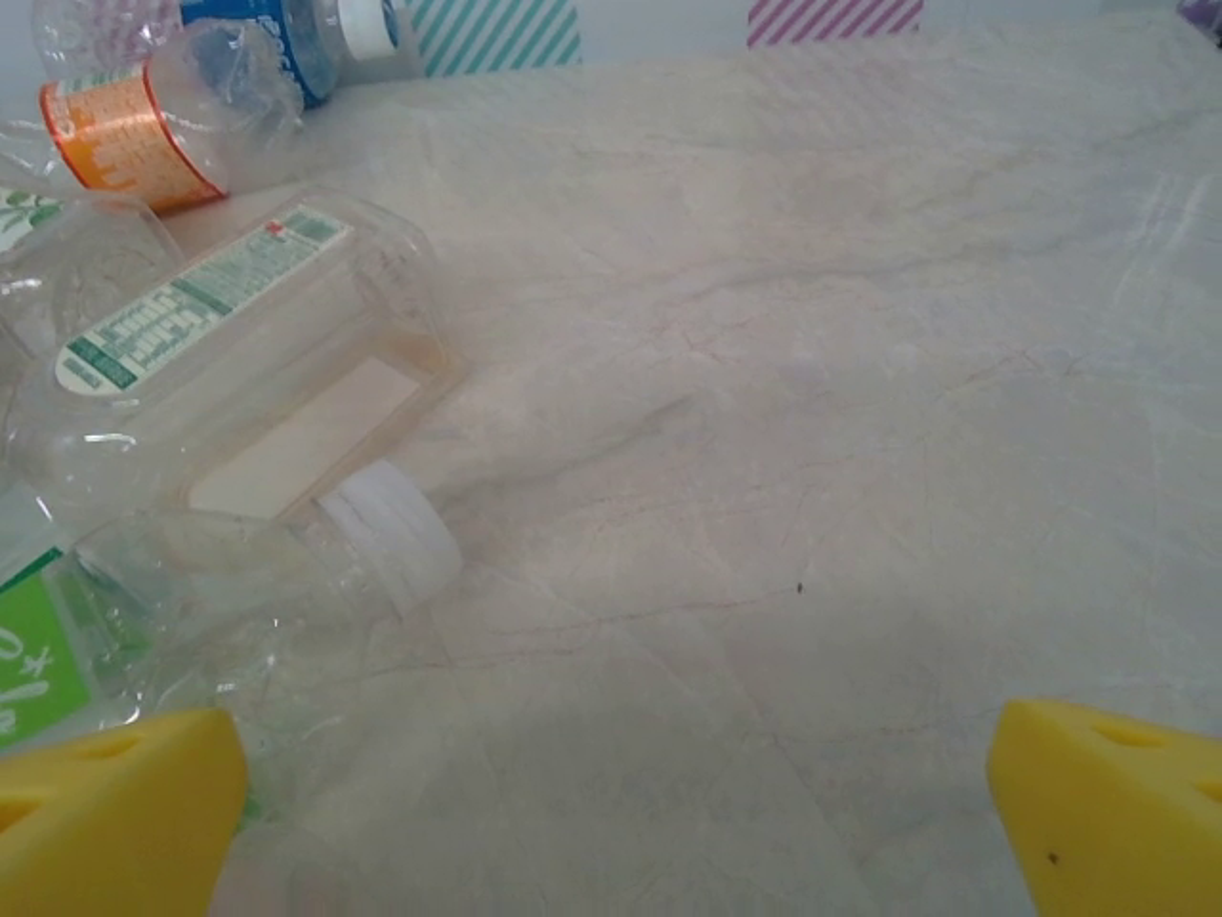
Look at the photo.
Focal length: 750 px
Operator: Would the white printed label near (125, 348) need a longer hook than the bottle near (193, 125) to pull it in to the camera?
Robot: no
Operator: Starting at the camera, which would the arm touch after the shorter straight move, the white cap near (388, 520) or the orange-red label near (107, 125)?
Robot: the white cap
Operator: Counting pixel rows from the top of the image, which of the orange-red label near (107, 125) or the white cap near (388, 520) has the lower row index?
Robot: the orange-red label
Operator: To protect a centred gripper from the bottle near (193, 125), on which side should a bumper pad go, left or right?
Robot: left
Operator: A curtain drawn across the picture starting from the left side would cover which first, the orange-red label near (107, 125) or the white cap near (388, 520)?
Robot: the orange-red label
Operator: If the image is covered over from the bottom upward, is the bottle near (193, 125) hidden before the white printed label near (125, 348)?
Robot: no
